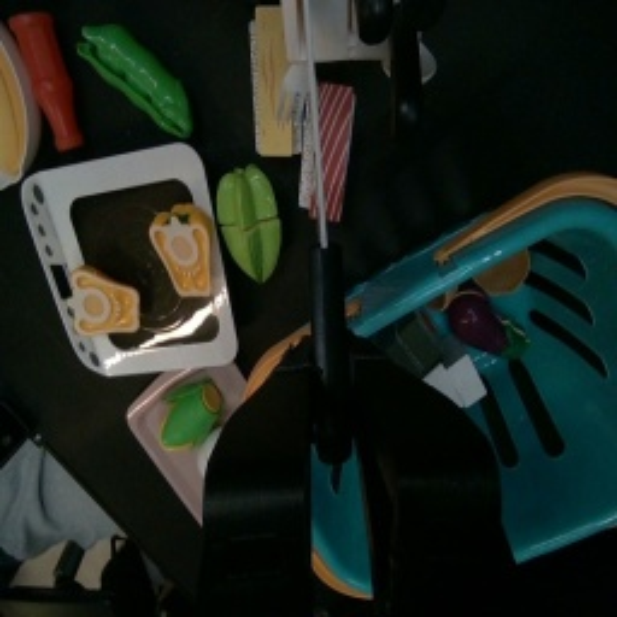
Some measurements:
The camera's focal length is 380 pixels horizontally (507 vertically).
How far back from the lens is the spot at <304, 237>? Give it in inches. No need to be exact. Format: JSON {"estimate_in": 14}
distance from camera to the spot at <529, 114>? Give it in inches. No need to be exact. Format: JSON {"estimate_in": 12}
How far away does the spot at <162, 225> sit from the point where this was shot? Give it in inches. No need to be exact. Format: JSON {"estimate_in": 12}
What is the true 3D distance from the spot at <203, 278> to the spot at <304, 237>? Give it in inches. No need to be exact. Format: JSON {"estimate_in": 4}
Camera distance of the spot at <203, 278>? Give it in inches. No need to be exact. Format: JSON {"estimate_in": 13}
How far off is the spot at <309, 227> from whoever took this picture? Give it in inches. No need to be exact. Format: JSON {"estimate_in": 14}
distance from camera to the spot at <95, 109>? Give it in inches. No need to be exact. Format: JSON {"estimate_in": 13}
